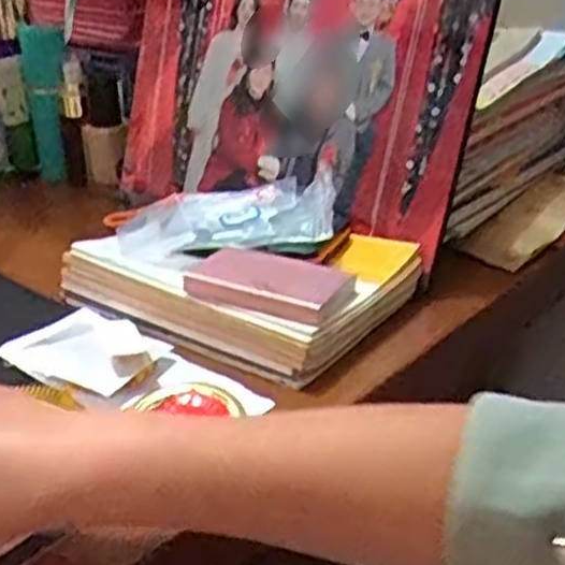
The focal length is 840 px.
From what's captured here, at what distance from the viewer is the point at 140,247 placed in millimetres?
579

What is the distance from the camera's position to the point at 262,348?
497mm

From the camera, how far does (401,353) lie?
0.548 m

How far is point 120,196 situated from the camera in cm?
74.5

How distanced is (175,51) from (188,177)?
10.3 cm

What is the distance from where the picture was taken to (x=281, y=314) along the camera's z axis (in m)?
0.496

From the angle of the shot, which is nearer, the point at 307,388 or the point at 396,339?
the point at 307,388

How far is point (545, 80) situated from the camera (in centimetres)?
69.3

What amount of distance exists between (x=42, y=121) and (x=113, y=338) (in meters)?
0.357

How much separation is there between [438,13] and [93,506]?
0.394 metres

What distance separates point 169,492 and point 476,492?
0.121 m

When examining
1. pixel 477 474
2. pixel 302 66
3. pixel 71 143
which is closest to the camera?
pixel 477 474

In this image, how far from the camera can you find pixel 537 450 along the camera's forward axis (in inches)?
12.52

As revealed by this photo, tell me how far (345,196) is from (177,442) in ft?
1.046

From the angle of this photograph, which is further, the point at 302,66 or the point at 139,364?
the point at 302,66

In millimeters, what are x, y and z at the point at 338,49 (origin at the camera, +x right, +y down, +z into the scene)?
(39, -165, 613)

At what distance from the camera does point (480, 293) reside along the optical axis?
0.607 meters

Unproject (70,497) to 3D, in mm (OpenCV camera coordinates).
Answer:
(-86, 87, 328)

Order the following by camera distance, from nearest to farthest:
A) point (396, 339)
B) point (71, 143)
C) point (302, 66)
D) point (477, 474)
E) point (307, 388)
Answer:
point (477, 474)
point (307, 388)
point (396, 339)
point (302, 66)
point (71, 143)

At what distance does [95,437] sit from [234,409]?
4.62 inches

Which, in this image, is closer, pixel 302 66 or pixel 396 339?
pixel 396 339

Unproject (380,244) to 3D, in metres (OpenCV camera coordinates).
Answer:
(0.068, -0.026, 0.589)

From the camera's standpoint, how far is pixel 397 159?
58.1 cm
